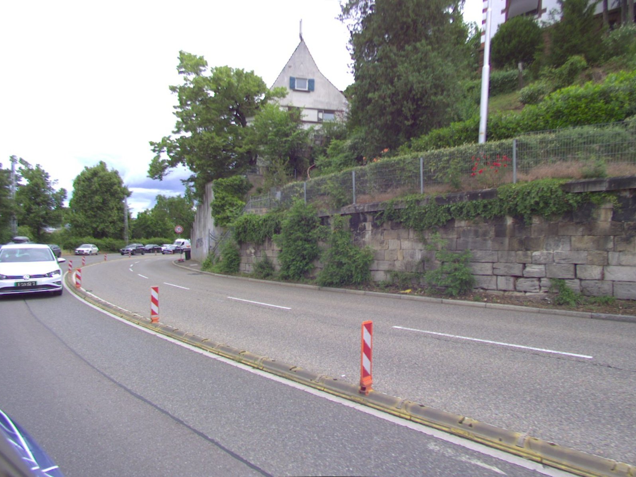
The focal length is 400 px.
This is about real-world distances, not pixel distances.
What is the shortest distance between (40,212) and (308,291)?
159 ft

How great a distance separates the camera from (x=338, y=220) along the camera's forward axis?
1256cm

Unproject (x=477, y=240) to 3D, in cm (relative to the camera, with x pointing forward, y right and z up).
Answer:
(979, 400, -5)

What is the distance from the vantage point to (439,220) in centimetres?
1044

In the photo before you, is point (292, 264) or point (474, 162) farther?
point (292, 264)

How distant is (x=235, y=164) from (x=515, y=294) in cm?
2205

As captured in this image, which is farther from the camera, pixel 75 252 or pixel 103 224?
pixel 103 224

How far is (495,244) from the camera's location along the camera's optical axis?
9421mm

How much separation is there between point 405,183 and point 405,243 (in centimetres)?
193

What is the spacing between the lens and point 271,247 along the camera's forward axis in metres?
16.5

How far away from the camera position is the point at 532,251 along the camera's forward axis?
8.83m

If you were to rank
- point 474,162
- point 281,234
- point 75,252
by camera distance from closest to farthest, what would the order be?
point 474,162 < point 281,234 < point 75,252

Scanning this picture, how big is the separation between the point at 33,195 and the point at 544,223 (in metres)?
56.8

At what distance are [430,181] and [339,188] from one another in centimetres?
337

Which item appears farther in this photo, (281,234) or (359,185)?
(281,234)

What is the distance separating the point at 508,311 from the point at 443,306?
152cm

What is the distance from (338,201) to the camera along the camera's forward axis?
1302 centimetres

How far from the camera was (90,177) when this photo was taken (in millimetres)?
64687

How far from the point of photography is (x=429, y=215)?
10.5 metres

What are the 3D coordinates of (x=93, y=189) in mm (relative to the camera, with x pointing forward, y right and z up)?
(63875, -35394, 7575)

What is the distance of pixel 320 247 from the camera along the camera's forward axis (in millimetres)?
13978

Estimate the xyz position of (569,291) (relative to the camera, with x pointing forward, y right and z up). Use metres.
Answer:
(8.25, 5.36, -1.11)

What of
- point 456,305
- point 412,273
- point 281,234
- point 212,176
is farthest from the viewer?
point 212,176
